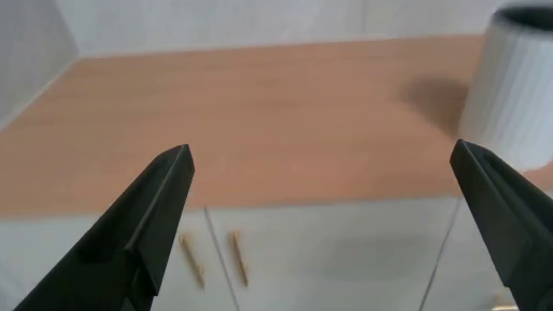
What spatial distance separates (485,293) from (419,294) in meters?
0.149

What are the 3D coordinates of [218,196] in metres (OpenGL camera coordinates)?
(-0.084, -0.060, -0.520)

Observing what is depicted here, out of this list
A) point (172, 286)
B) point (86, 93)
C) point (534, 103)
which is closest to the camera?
point (534, 103)

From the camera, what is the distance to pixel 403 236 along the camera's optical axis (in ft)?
1.913

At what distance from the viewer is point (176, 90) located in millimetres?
807

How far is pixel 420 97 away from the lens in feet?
2.278

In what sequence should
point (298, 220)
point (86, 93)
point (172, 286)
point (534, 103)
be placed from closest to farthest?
point (534, 103)
point (298, 220)
point (172, 286)
point (86, 93)

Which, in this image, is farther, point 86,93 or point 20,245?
point 86,93

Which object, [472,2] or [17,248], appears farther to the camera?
[472,2]

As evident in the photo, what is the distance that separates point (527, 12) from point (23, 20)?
96.4 centimetres

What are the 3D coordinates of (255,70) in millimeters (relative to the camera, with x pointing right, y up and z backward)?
(-50, 204, -859)

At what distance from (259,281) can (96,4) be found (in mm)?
808

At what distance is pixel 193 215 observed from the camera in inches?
21.73

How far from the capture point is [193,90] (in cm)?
80.0

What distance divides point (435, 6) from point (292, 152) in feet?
2.094

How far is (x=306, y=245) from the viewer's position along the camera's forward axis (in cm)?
60.3

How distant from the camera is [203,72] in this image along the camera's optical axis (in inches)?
34.52

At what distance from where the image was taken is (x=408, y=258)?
0.632m

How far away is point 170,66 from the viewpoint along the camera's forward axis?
36.43 inches

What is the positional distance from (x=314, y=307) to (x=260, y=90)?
1.614ft

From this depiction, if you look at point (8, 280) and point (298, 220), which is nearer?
point (298, 220)

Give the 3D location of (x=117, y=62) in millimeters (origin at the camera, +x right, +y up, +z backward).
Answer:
(-424, 247, -975)

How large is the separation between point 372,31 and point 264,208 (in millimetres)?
659
